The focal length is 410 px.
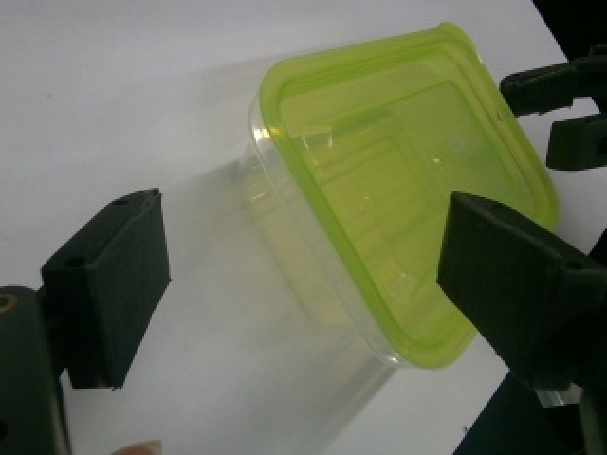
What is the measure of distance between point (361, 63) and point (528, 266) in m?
0.111

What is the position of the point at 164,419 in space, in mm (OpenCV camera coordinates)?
(-44, 60, 126)

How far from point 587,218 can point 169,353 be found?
355mm

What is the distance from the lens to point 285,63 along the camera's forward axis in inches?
5.30

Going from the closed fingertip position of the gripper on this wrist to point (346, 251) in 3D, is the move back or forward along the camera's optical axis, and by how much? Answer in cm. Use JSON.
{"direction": "forward", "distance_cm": 2.1}

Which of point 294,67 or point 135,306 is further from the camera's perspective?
point 294,67

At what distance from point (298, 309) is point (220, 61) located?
0.382 ft

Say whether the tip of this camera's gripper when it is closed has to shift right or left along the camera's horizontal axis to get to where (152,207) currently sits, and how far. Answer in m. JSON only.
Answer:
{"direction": "left", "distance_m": 0.033}

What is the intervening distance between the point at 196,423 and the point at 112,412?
0.027m

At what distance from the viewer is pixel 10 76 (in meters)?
0.131

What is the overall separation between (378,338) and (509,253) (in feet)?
0.180

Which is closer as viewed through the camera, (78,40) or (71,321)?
(71,321)

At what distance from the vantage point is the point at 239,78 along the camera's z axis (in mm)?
189

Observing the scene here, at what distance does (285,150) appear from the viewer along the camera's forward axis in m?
0.126

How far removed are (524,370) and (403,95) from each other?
141 millimetres

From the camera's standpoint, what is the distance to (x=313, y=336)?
0.168 m

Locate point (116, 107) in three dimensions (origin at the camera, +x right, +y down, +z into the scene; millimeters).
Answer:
(-70, -45, 150)

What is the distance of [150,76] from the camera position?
0.533ft

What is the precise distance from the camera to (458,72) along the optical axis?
0.210 meters

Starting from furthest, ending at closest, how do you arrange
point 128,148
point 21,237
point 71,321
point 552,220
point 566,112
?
point 566,112 → point 552,220 → point 128,148 → point 21,237 → point 71,321

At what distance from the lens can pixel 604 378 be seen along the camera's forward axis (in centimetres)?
7.2

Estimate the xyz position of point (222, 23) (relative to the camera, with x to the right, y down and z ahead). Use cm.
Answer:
(-3.9, -9.8, 19.4)

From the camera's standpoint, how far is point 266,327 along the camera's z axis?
15.7 cm

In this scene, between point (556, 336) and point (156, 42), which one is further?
point (156, 42)

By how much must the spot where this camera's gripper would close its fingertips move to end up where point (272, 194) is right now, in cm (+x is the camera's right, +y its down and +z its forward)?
(-1.2, -1.0, 7.1)

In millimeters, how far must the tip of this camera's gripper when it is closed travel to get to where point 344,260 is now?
29

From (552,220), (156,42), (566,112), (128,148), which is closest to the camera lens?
(128,148)
